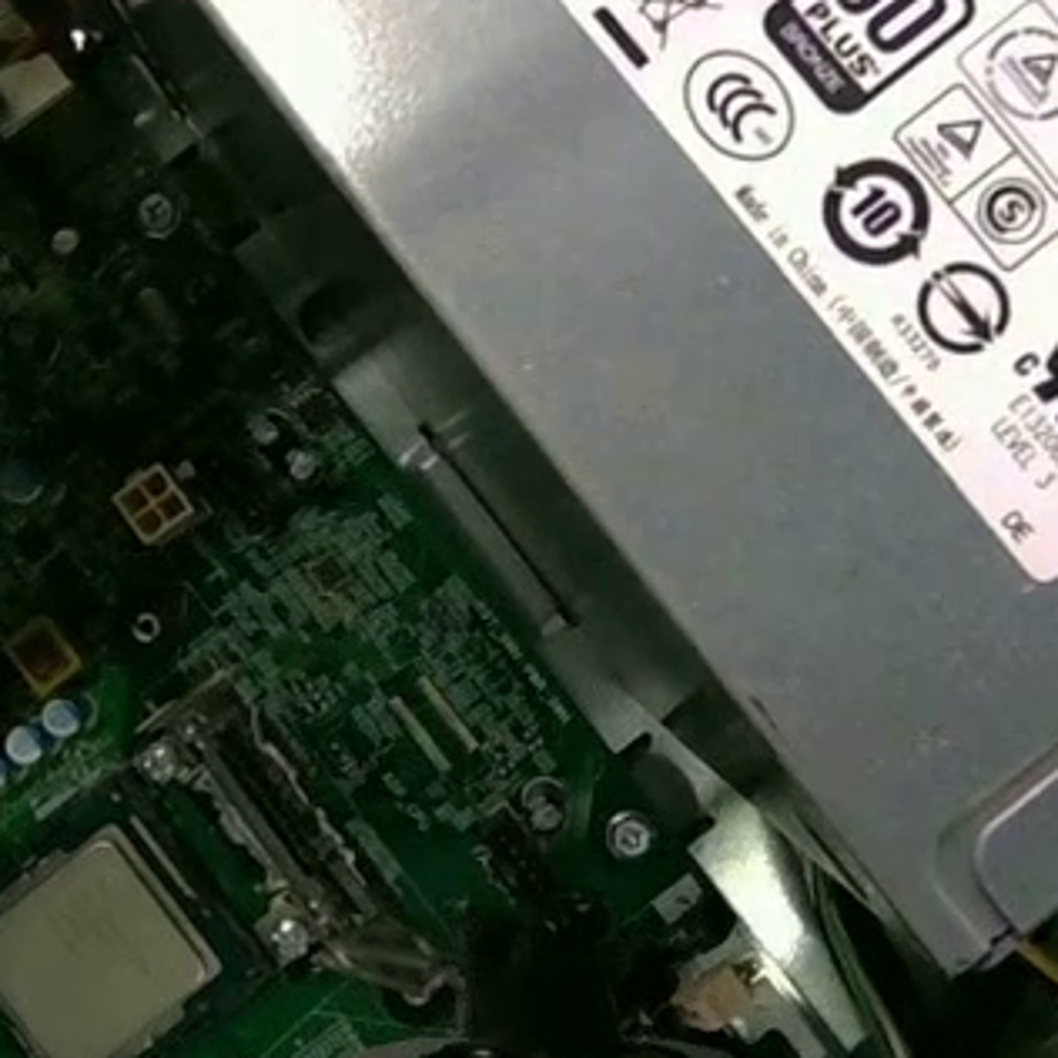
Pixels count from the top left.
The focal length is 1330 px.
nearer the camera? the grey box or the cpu The grey box is in front.
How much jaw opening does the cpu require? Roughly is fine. About 0.03 meters across.
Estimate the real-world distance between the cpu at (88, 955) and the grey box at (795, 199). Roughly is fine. 0.18 meters or so.
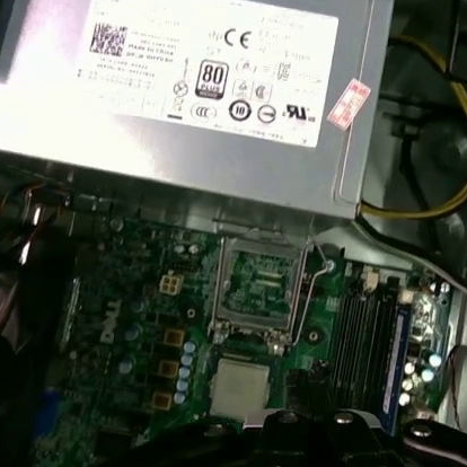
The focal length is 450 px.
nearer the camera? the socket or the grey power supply The grey power supply is in front.
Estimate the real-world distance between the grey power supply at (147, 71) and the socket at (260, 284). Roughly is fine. 0.16 meters or so.
